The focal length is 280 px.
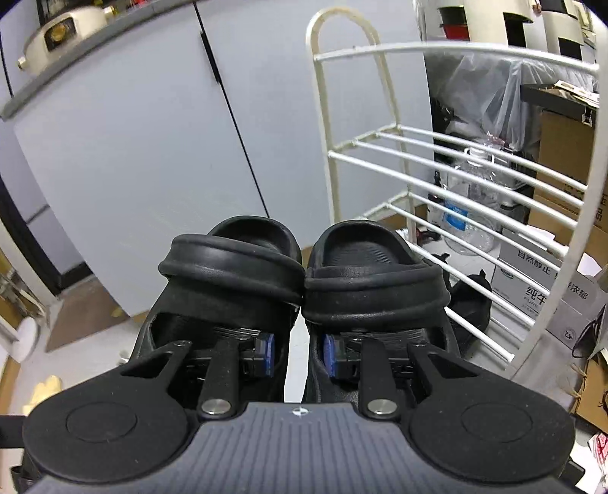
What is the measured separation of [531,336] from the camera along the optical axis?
230 millimetres

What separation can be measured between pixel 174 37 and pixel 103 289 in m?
1.06

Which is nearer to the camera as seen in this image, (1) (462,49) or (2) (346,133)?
(1) (462,49)

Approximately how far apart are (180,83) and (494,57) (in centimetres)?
73.0

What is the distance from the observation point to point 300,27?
42.4cm

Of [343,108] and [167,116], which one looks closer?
[167,116]

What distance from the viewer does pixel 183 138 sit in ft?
1.63

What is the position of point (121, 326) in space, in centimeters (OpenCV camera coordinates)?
(-61.4, 24.1, 81.1)

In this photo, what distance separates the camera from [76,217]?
0.50m

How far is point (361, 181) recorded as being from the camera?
668mm

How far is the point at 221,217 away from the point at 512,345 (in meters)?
0.70

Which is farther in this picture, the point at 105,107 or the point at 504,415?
the point at 105,107

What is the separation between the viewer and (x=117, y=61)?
35.7 cm

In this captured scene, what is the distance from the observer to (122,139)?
450 mm

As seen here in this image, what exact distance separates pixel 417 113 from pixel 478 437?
2.375 feet

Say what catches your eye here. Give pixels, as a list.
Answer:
- water bottle (467, 213)
- white wire shoe rack (456, 179)

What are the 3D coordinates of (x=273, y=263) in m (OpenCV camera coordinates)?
(-0.010, 0.003, 0.105)

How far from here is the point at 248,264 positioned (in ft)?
0.34
